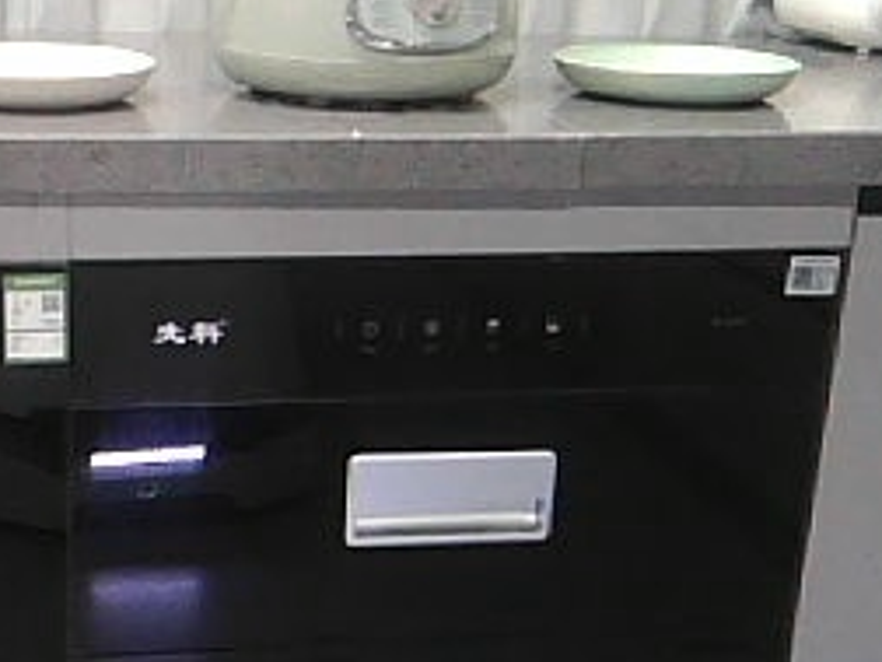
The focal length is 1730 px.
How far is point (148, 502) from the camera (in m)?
1.303
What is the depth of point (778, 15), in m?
1.817
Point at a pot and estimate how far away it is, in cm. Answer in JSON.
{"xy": [358, 15], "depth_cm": 127.8}
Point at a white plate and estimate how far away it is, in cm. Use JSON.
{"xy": [33, 85], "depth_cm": 125.9}
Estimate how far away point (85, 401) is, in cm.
126.7
